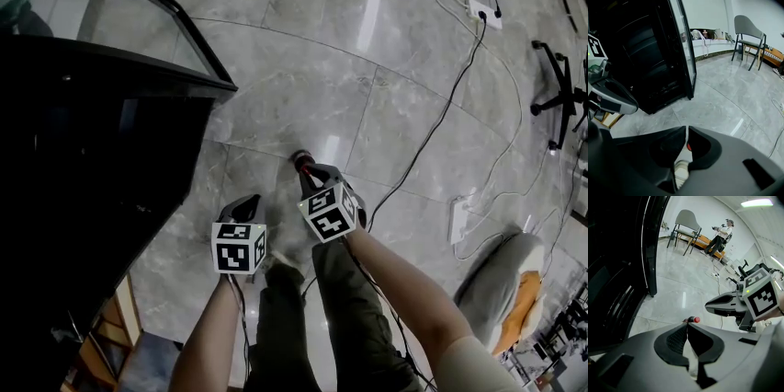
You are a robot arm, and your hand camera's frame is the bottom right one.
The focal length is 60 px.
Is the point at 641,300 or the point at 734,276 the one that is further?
the point at 734,276

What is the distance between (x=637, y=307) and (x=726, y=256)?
11.960 feet

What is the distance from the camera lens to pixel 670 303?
1.478 ft

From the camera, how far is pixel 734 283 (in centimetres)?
153.8

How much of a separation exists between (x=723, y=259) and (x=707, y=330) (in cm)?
352.4

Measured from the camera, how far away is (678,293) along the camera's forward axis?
53.2 centimetres

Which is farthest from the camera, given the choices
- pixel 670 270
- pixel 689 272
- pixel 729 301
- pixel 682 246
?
pixel 682 246

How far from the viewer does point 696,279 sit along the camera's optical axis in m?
0.762

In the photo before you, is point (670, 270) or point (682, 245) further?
point (682, 245)

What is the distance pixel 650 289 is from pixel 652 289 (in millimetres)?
10

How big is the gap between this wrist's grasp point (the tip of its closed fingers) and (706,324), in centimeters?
44.9

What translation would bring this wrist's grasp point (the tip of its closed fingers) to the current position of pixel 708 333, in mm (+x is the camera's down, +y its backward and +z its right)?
(-1, 47, 19)

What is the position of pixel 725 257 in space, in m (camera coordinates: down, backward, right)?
(-1.879, -2.267, 2.016)

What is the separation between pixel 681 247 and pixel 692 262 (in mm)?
852

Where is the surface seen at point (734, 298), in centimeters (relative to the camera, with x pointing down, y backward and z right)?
(1.3, -12.9, 13.2)

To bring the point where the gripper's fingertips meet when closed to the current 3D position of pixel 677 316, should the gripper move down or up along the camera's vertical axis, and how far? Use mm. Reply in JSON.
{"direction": "down", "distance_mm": 119}

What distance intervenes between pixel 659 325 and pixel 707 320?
0.414 m

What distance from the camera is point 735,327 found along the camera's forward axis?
572mm

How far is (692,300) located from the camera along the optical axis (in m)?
0.549

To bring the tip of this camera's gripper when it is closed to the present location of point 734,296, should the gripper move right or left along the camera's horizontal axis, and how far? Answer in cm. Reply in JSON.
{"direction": "right", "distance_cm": 13.5}

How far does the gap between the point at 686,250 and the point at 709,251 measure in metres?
1.960

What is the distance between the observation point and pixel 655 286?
341 millimetres

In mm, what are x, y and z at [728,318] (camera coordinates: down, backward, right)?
(325, -607, 549)

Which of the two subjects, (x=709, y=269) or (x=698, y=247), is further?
(x=698, y=247)

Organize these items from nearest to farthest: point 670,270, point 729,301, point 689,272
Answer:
point 729,301, point 670,270, point 689,272

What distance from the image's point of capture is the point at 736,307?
0.333 ft

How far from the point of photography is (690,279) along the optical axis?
2.341 ft
